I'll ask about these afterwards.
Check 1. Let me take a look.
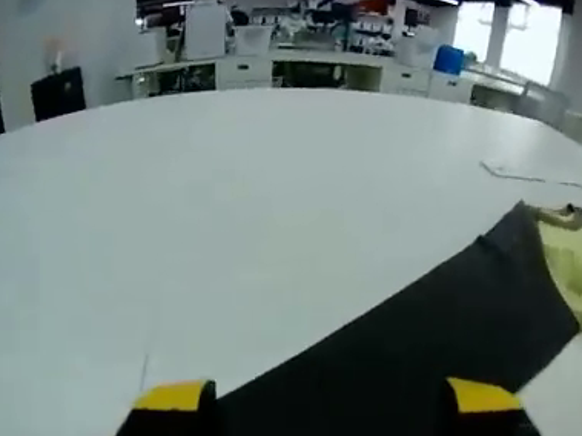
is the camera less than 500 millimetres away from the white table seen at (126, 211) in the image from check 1 yes
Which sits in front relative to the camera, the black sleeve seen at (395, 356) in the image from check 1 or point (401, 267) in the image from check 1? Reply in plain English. Should be the black sleeve seen at (395, 356) in the image from check 1.
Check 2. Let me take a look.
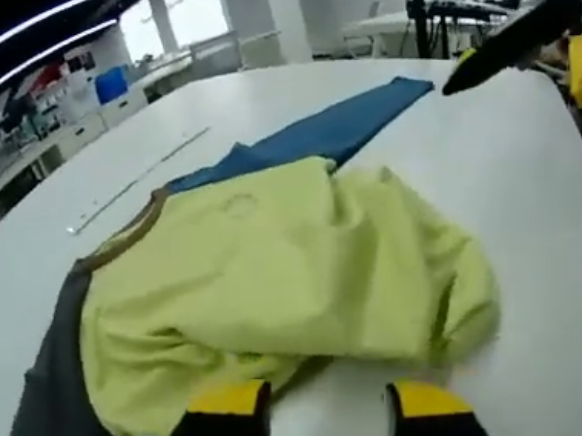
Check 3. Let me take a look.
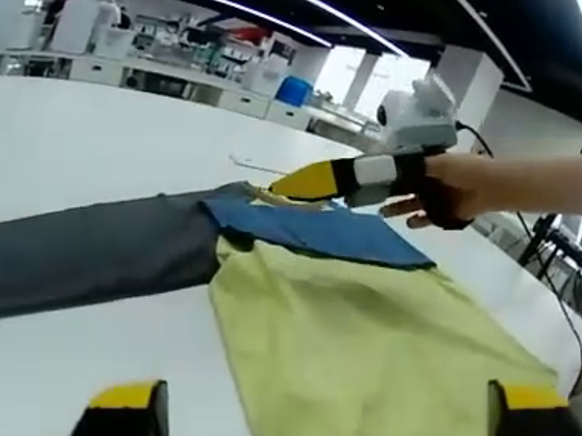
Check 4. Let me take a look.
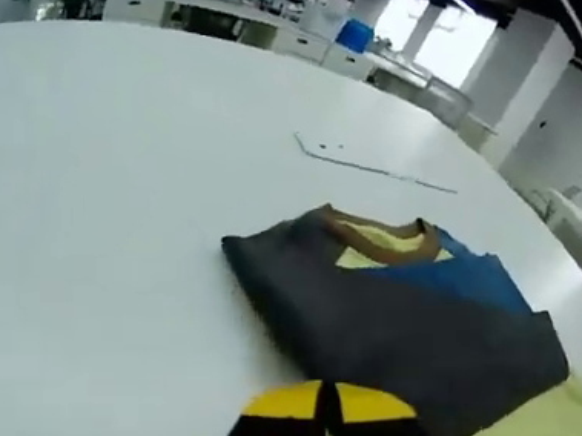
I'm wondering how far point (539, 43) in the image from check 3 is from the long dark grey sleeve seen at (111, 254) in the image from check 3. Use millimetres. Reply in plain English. Looks like 4443 millimetres.
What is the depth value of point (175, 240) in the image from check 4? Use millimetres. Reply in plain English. Estimated at 202 millimetres.
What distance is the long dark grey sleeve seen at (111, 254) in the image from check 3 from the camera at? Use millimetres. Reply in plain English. It's roughly 229 millimetres from the lens.
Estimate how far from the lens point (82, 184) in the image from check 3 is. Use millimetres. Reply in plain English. I'd estimate 307 millimetres.
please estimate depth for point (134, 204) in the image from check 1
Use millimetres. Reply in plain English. The camera is 358 millimetres from point (134, 204) in the image from check 1.
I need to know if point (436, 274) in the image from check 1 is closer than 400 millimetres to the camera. yes
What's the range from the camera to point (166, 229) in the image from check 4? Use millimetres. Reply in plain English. Somewhere near 205 millimetres.
